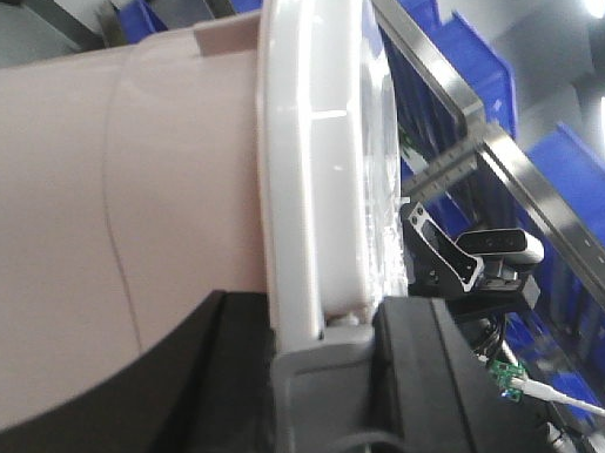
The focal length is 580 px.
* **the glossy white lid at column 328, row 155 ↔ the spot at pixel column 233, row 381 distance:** 1.7 inches
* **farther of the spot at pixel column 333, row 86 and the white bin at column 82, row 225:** The white bin at column 82, row 225
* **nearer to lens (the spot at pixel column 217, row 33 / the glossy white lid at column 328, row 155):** The glossy white lid at column 328, row 155
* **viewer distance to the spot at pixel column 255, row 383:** 3.4 inches
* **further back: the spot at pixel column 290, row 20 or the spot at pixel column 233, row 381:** The spot at pixel column 290, row 20
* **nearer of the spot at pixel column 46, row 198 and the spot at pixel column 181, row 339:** The spot at pixel column 181, row 339
